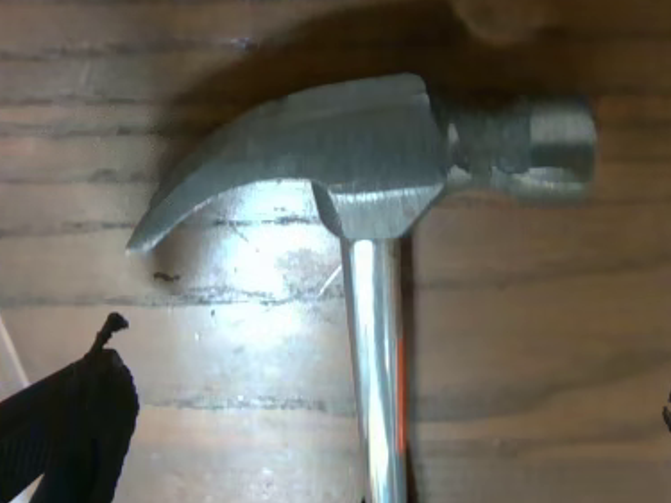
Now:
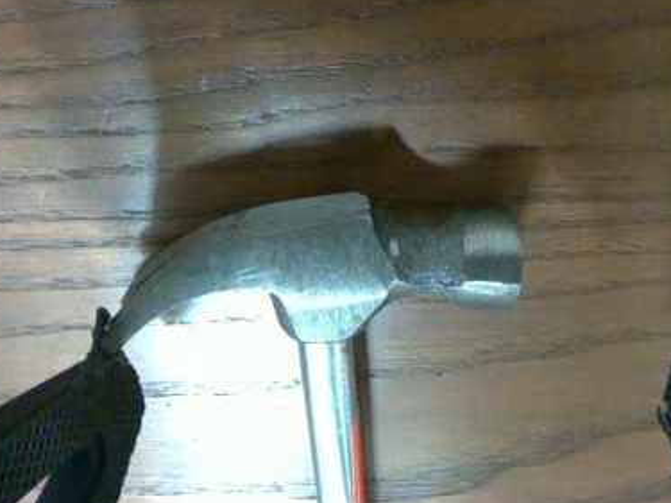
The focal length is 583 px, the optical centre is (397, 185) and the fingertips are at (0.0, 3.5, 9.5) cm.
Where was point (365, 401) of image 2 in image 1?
[410, 313]
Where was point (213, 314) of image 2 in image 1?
[253, 205]
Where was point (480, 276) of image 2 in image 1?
[547, 163]
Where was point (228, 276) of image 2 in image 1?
[270, 165]
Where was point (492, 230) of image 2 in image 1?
[562, 114]
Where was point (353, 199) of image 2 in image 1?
[407, 81]
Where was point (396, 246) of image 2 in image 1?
[454, 131]
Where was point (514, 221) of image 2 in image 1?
[586, 105]
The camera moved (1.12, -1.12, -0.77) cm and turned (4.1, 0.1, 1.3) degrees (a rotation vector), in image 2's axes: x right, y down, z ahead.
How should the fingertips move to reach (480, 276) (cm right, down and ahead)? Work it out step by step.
Match in image 1: (547, 163)
Lens distortion: small
Without the rotation = (547, 163) rotated by (-4.1, -0.1, -1.3) degrees = (546, 201)
Disparity in y = 201 - 276 = -75 px
Pixels from centre = 201 - 185 = 16 px
Depth = (focal length * move down - pixels from centre * move ahead) / disparity = (583 * (-1.12) - 16 * (-0.77)) / (-75) = (-652.96 - (-12.32)) / (-75) = -640.64 / (-75) = 8.5 cm
Right of the camera = (x - centre x) * depth / focal length = (480 - 397) * 8.5 / 583 = 1.2 cm
Down from the camera = (y - centre y) * depth / focal length = (276 - 185) * 8.5 / 583 = 1.3 cm
Offset = (right, down, depth) - fingertips = (1.2, 1.3, 8.5) - (0.0, 3.5, 9.5) = (1.2, -2.2, -1.0) cm
Would the fingertips close on that exact spot? no
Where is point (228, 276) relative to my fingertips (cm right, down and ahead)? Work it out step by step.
Match in image 1: (270, 165)
Lens distortion: small
Without the rotation = (270, 165) rotated by (-4.1, -0.1, -1.3) degrees = (269, 210)
Disparity in y = 210 - 276 = -66 px
Pixels from centre = 210 - 185 = 25 px
Depth = (focal length * move down - pixels from centre * move ahead) / disparity = (583 * (-1.12) - 25 * (-0.77)) / (-66) = (-652.96 - (-19.25)) / (-66) = -633.71 / (-66) = 9.6 cm
Right of the camera = (x - centre x) * depth / focal length = (228 - 397) * 9.6 / 583 = -2.8 cm
Down from the camera = (y - centre y) * depth / focal length = (276 - 185) * 9.6 / 583 = 1.5 cm
Offset = (right, down, depth) - fingertips = (-2.8, 1.5, 9.6) - (0.0, 3.5, 9.5) = (-2.8, -2.0, 0.1) cm
Would the fingertips close on that exact spot? maybe
